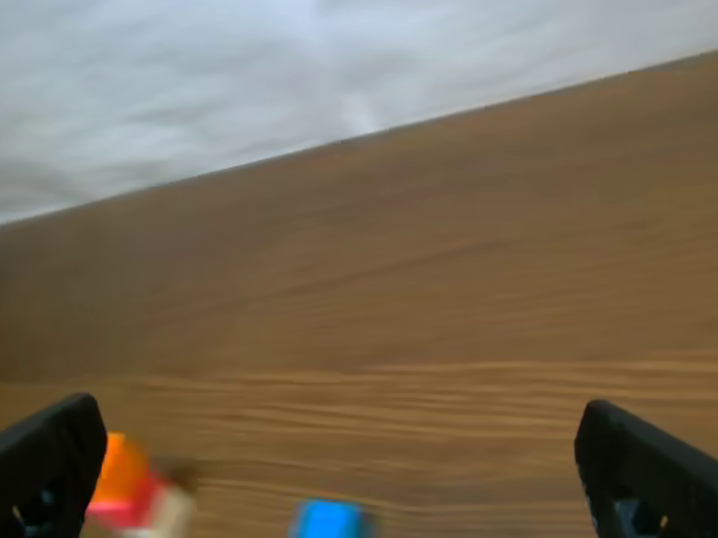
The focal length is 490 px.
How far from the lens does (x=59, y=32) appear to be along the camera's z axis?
577 mm

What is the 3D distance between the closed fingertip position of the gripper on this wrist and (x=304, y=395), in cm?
25.9

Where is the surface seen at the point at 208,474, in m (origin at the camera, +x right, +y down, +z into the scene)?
(-0.096, 0.132, 0.307)

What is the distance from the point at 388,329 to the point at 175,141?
0.433 m

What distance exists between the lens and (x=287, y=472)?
29.4cm

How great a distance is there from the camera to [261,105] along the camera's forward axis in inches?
23.63

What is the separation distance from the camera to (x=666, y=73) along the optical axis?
50.9 centimetres

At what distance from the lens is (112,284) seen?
568mm

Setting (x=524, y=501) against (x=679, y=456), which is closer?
(x=679, y=456)

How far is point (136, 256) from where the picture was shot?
2.025 ft

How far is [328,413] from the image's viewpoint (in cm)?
32.8

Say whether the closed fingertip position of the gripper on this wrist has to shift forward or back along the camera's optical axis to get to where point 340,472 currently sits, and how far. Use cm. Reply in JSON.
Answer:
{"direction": "forward", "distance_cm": 18.9}

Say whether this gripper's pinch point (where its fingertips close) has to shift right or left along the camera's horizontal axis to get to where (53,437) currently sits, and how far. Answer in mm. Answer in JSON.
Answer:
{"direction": "left", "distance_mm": 49}

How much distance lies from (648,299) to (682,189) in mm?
133

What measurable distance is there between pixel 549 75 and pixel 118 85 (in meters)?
0.518

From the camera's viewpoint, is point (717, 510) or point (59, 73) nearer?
point (717, 510)

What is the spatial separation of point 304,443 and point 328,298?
15.4 centimetres

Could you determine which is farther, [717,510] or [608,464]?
[608,464]

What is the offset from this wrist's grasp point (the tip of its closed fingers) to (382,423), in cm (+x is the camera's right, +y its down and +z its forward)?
(1.8, 6.8, 21.2)

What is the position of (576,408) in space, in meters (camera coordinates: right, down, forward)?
(0.125, 0.081, 0.284)

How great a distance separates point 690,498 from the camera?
6.8cm

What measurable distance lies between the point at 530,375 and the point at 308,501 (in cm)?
15.6

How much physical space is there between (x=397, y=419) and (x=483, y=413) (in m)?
0.053

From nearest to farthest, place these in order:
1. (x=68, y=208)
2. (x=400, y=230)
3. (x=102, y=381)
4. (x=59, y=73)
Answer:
(x=102, y=381) < (x=400, y=230) < (x=59, y=73) < (x=68, y=208)

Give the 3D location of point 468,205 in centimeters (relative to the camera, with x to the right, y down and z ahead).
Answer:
(10.8, -6.3, 48.9)

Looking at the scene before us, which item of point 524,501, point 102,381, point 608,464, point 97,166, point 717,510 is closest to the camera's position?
point 717,510

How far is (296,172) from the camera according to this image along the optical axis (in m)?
0.637
